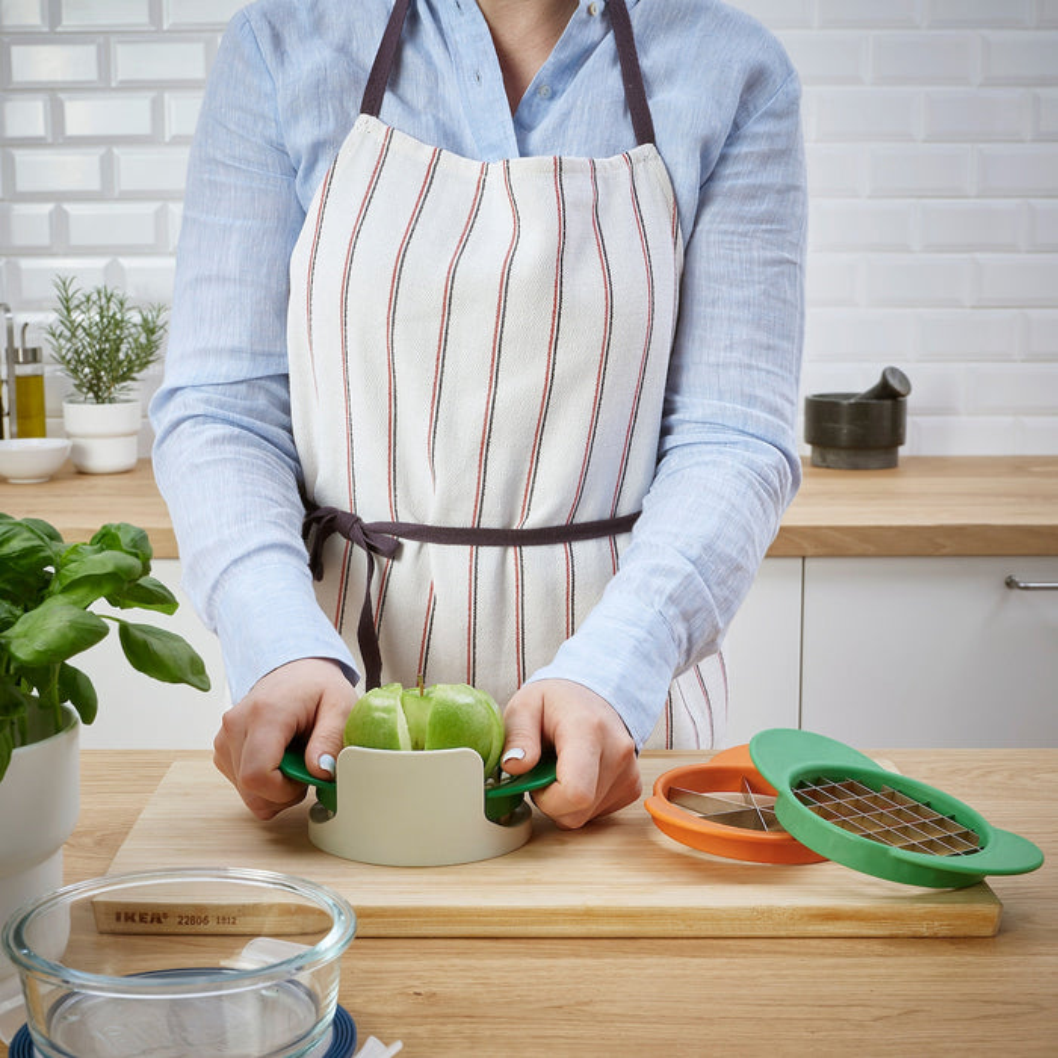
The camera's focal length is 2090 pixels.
The orange fruit cutter at [724, 810] nearer to the lens than the mortar and pestle?
Yes
Relative to the green apple at [428, 720], how far back does the apron waist tie at [425, 534] sit? In feet, please. Round it.
About 1 foot
Which one's nearer, the spot at pixel [699, 708] or the spot at pixel [9, 162]?
The spot at pixel [699, 708]
Looking at this photo, what's the depth of the spot at pixel [600, 526]? In feet, please. Round it.
About 5 feet
is the spot at pixel [777, 691] further away than 3 feet from cam
Yes
Measure the straight-line distance from the orange fruit cutter at [724, 810] to the mortar and pestle at [859, 425]. In feet, please. Round it.
About 4 feet
Length of the straight line joining the green apple at [428, 720] and the apron waist tie at [425, 534]? In feet, please. Round it.
About 1 foot
